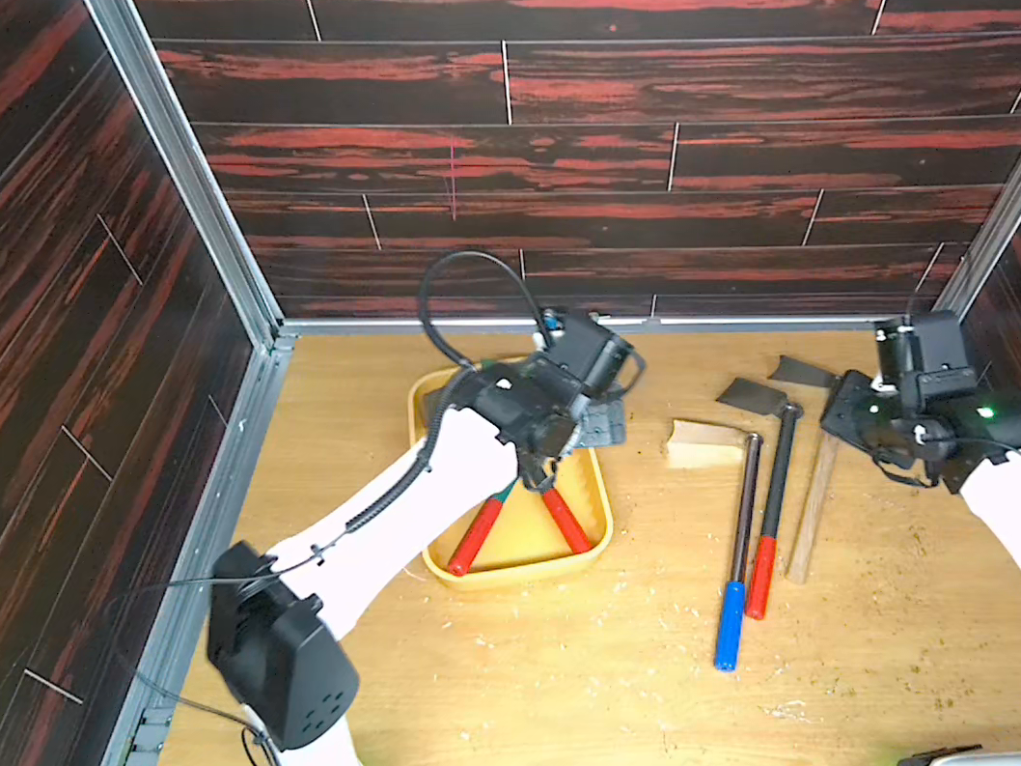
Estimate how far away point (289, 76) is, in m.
0.901
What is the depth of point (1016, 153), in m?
1.011
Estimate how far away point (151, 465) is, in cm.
94.5
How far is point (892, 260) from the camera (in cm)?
116.2
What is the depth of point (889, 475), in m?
0.634
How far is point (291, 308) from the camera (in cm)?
125.8
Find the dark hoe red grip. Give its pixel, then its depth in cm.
(736, 391), 106.9 cm
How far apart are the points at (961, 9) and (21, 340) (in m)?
1.120
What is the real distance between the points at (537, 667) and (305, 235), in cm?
73.2
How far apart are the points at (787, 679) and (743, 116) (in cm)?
72.7
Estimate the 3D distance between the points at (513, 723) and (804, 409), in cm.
62.5
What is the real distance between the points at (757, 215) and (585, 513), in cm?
52.3
